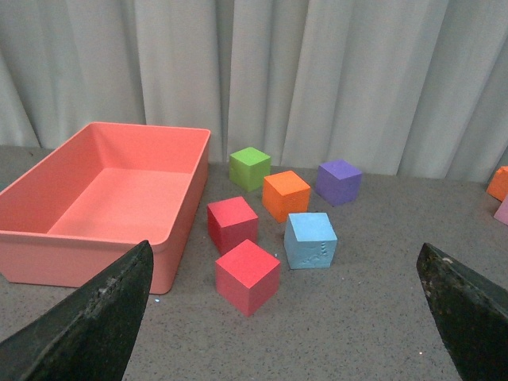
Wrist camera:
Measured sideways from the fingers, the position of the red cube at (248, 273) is 1.7cm to the left.
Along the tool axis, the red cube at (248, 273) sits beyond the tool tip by 20.0cm.
